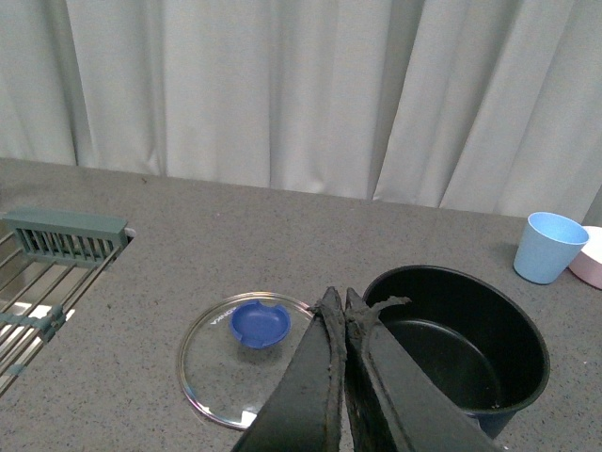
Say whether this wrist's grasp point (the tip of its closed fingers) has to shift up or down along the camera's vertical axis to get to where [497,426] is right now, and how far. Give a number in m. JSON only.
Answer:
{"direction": "down", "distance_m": 0.137}

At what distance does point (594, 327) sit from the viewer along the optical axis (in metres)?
0.476

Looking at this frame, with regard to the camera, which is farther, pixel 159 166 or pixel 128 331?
pixel 159 166

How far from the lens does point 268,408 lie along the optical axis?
61 mm

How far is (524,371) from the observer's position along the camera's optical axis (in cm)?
34.7

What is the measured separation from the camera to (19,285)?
55.1cm

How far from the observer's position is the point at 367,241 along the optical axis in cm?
59.5

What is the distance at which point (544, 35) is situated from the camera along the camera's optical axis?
51.3cm

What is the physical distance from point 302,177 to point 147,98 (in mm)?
306

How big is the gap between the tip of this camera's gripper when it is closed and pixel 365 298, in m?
0.278

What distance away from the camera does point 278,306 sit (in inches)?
15.37

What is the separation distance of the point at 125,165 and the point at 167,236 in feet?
0.811

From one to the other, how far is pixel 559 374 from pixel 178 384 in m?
0.408

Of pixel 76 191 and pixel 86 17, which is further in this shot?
pixel 76 191

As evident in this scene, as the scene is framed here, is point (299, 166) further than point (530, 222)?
Yes

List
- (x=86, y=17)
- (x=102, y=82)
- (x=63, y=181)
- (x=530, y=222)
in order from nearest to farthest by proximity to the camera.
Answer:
(x=530, y=222) → (x=86, y=17) → (x=102, y=82) → (x=63, y=181)

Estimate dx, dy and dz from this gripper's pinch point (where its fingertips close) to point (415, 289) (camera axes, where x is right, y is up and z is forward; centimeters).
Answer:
(11.9, -4.6, 32.2)

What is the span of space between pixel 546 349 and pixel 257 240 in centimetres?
38.7

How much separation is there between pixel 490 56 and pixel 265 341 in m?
0.524

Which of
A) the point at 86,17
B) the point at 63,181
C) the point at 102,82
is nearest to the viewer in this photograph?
the point at 86,17

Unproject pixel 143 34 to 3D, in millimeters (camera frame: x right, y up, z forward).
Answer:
(-252, 317, 597)

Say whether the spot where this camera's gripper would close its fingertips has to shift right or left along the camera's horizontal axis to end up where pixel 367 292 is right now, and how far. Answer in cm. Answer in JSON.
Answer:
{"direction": "right", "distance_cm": 5.7}

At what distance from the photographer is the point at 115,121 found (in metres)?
0.668

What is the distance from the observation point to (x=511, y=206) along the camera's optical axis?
0.687 m

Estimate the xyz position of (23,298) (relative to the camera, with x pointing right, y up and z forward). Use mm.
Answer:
(-387, -93, 519)

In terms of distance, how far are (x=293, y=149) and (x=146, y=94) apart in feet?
0.892

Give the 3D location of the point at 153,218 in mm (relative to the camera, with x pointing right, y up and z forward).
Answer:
(-238, 22, 607)
